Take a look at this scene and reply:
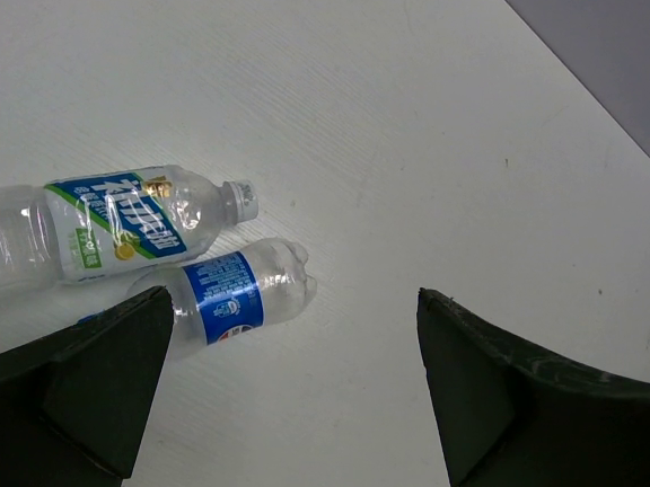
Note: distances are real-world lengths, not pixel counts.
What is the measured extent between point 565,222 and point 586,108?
0.502ft

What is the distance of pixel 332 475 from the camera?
0.368 metres

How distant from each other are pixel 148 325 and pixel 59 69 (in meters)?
0.270

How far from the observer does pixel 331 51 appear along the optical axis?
1.329ft

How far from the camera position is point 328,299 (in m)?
0.381

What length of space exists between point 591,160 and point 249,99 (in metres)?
0.434

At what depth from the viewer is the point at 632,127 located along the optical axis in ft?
1.924

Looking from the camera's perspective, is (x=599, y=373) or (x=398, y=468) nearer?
(x=599, y=373)

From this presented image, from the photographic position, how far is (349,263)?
39.4cm

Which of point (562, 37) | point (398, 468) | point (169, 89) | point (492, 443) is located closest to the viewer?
point (492, 443)

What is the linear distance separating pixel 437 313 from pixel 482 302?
1.167 ft

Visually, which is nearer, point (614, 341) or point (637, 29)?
point (637, 29)

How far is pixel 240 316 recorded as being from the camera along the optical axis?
291mm

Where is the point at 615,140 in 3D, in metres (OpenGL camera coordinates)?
(0.373, 0.132, -0.579)

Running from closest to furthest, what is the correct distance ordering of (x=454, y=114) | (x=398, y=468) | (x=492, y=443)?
1. (x=492, y=443)
2. (x=398, y=468)
3. (x=454, y=114)

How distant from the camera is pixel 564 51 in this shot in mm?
537

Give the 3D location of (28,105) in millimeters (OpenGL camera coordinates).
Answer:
(-203, 95, -294)

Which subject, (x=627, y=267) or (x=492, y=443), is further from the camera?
(x=627, y=267)

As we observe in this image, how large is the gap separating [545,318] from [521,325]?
1.51 inches

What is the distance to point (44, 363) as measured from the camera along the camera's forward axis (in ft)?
0.259

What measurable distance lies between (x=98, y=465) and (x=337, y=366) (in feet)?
0.973

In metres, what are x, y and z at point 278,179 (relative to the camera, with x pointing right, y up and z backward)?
(-0.039, 0.053, -0.371)

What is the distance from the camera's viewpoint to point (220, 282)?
0.941 ft
